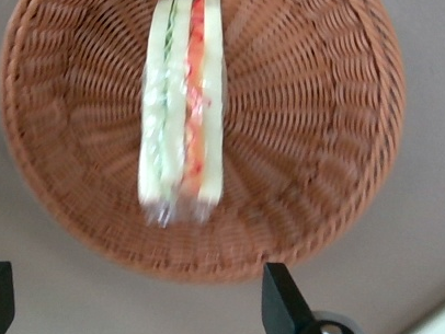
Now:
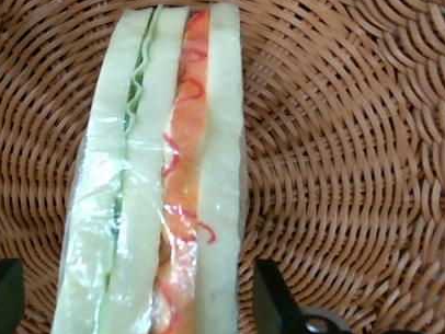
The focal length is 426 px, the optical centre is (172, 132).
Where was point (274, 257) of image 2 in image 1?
[253, 136]
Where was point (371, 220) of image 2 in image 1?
[307, 111]
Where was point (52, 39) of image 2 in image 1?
[117, 18]
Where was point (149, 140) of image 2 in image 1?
[177, 62]
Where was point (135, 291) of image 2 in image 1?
[176, 128]
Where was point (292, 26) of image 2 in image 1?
[251, 1]
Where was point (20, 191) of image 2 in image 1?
[101, 109]
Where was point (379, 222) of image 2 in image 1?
[312, 112]
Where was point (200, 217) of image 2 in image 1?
[203, 94]
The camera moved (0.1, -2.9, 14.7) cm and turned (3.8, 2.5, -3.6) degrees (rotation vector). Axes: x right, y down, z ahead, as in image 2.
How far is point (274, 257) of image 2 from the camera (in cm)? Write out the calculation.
Same point in image 1: (253, 136)
Lens distortion: small
Corrected for the turn = (253, 136) rotated by (-3.8, -2.5, 3.6) degrees = (233, 169)
Disparity in y = 169 - 257 = -88 px
Pixels from centre = 169 - 132 = 37 px
Depth = (focal length · move down - pixels from centre · move ahead) / disparity = (426 · (-2.9) - 37 · 14.7) / (-88) = (-1235.4 - 543.9) / (-88) = -1779.3 / (-88) = 20.2 cm
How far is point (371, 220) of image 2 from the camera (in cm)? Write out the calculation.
Same point in image 1: (307, 111)
Lens distortion: small
Corrected for the turn = (307, 111) rotated by (-3.8, -2.5, 3.6) degrees = (287, 147)
Disparity in x = 287 - 371 = -84 px
Pixels from centre = 287 - 172 = 115 px
Depth = (focal length · move right - pixels from centre · move ahead) / disparity = (426 · 0.1 - 115 · 14.7) / (-84) = (42.6 - 1690.5) / (-84) = -1647.9 / (-84) = 19.6 cm
